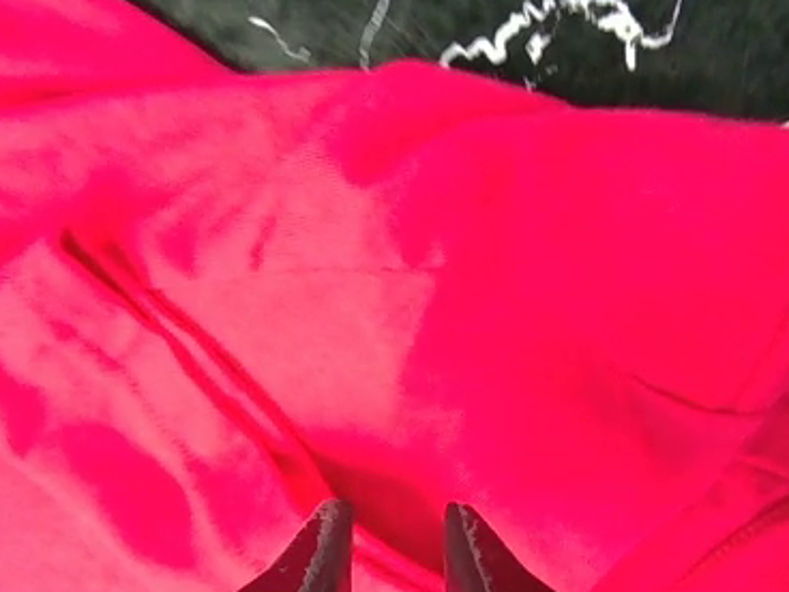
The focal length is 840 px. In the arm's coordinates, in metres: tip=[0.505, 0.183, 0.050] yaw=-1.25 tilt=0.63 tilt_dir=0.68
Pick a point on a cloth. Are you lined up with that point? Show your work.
Cloth: at (80, 299)
Going straight down, the gripper lands at: (426, 472)
Gap right in the picture ≈ -0.078 m
Gap up in the picture ≈ 0.033 m
Picture right, in the arm's axes = (cos(yaw), sin(yaw)) = (cos(-1.25), sin(-1.25)) = (0.315, -0.949)
Picture up, in the arm's axes = (-sin(yaw), cos(yaw)) = (0.949, 0.315)
Move = gap right · picture right + gap up · picture up = -0.078 · (0.315, -0.949) + 0.033 · (0.949, 0.315) = (0.007, 0.084) m
New position = tip + move = (0.505, 0.183) + (0.007, 0.084) = (0.512, 0.267) m
Distance to move = √(0.007² + 0.084²) = 0.084 m
Lined up (within 0.02 m)? 0.084 ≥ 0.02, so no
